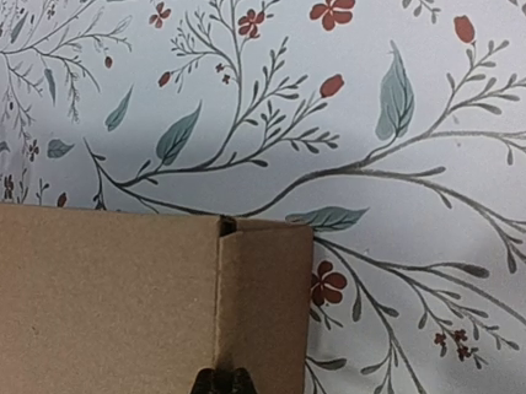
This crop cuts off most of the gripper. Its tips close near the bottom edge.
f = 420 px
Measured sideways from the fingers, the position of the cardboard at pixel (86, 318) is 4.2 centimetres left.
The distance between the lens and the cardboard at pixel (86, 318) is 11.9 centimetres.
